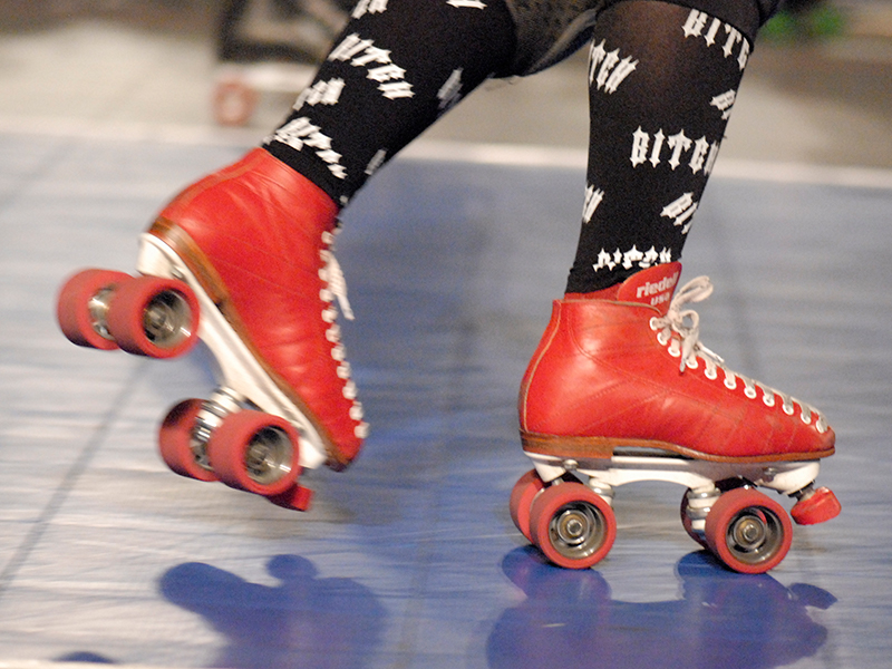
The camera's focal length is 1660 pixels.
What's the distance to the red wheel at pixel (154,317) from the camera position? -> Looks like 117.8 centimetres.
